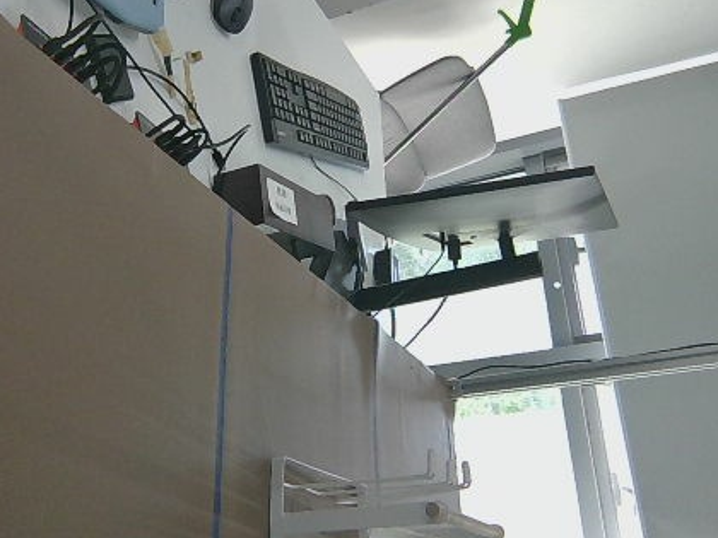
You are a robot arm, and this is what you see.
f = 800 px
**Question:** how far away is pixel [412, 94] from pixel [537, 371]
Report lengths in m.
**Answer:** 1.13 m

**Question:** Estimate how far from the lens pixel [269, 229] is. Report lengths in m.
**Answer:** 1.01 m

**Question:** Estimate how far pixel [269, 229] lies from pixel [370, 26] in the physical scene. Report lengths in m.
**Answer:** 1.64 m

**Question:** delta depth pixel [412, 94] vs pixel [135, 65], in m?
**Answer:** 1.42 m

